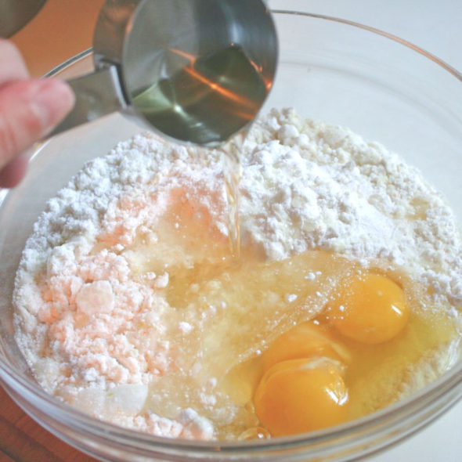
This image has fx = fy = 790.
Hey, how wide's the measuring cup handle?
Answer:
0.018 meters
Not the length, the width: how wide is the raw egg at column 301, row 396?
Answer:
0.040 meters
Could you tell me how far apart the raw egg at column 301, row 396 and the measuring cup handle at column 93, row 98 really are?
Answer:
0.150 meters
